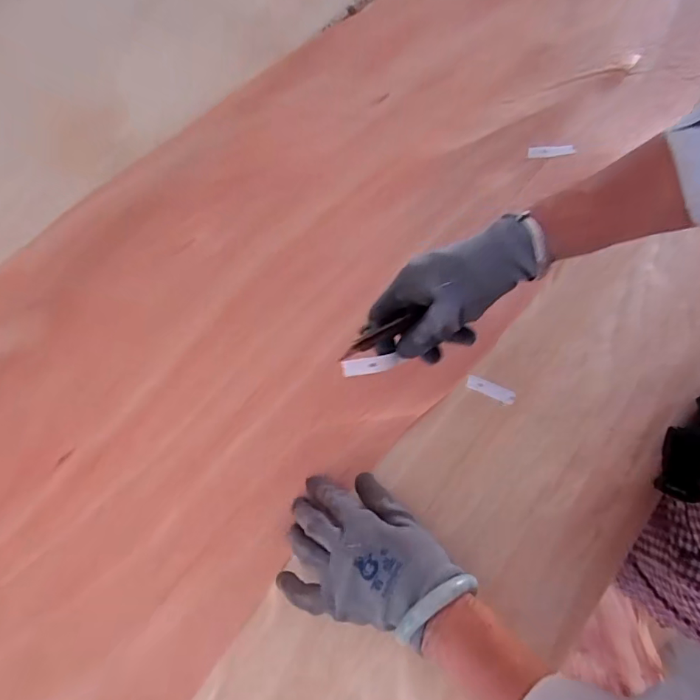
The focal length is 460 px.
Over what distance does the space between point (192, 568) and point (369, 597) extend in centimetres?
17.5

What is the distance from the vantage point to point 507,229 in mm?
319

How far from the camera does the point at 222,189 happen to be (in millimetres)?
537

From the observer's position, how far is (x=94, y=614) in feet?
1.359

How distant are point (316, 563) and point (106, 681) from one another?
0.704ft

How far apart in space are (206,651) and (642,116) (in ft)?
2.389

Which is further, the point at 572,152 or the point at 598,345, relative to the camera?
the point at 572,152

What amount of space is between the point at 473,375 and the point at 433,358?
81mm

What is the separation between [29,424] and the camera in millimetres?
490

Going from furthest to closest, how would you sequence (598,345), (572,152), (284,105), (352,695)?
1. (284,105)
2. (572,152)
3. (598,345)
4. (352,695)

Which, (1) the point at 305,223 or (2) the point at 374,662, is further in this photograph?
(1) the point at 305,223

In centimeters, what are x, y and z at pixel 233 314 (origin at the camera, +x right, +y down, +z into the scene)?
(-12.6, -3.8, 50.8)

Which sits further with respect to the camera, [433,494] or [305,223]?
[305,223]

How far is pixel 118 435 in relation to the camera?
0.473 meters

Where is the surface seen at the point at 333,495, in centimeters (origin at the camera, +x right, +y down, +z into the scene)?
(-1.3, 12.6, 39.5)

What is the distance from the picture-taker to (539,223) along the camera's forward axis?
1.024 ft

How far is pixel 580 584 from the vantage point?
381mm

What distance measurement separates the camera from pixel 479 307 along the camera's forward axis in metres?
0.336

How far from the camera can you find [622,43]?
567 mm

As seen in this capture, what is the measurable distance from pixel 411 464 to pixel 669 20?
64.0cm

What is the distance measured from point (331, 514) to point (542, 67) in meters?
0.568

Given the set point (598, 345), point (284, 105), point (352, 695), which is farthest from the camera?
point (284, 105)

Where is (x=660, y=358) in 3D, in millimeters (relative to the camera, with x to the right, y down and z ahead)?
(298, 9, 429)
